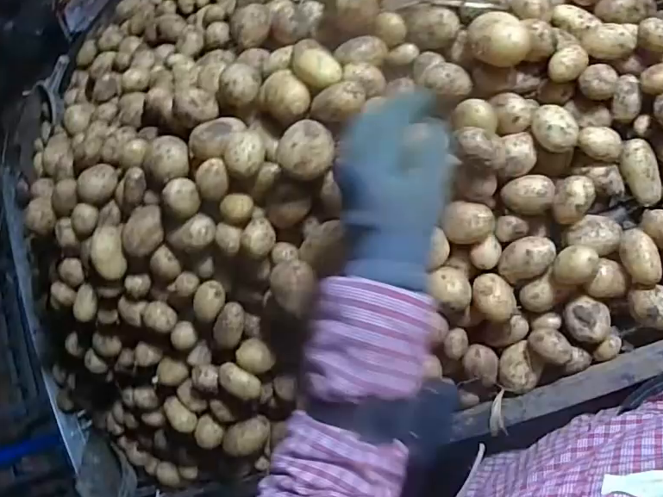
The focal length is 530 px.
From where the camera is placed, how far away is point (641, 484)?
219 mm

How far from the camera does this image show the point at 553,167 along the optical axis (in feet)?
1.73

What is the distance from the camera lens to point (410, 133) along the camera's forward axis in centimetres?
40.6

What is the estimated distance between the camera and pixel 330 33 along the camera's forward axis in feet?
1.91

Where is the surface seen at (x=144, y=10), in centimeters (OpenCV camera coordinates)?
(-34.6, -45.3, 86.8)

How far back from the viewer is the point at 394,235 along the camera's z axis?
403mm

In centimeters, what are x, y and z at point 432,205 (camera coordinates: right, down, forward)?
(7.8, -3.4, 41.2)

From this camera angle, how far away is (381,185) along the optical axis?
1.327 feet

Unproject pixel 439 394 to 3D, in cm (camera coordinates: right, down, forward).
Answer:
(8.5, 11.4, 40.0)

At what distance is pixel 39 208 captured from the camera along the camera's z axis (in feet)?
2.16

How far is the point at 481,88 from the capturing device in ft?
1.75

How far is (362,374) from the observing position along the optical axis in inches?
14.66
